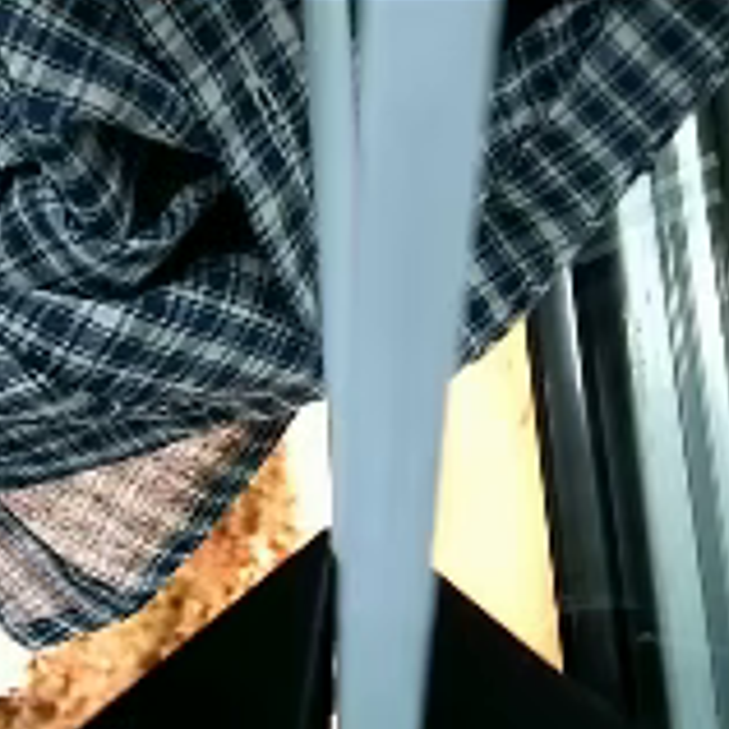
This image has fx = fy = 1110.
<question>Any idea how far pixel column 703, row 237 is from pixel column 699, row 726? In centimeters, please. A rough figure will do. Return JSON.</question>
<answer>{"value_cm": 15}</answer>
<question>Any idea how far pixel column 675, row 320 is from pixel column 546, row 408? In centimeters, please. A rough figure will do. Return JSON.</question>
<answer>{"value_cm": 5}</answer>
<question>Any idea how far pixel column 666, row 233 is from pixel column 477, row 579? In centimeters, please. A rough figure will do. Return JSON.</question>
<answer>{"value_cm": 12}</answer>
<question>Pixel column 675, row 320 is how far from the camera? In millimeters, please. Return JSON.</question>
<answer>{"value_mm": 346}</answer>
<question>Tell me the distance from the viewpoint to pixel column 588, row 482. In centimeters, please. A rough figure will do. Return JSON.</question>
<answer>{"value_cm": 35}</answer>
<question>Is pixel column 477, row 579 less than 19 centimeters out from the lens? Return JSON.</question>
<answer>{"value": false}</answer>
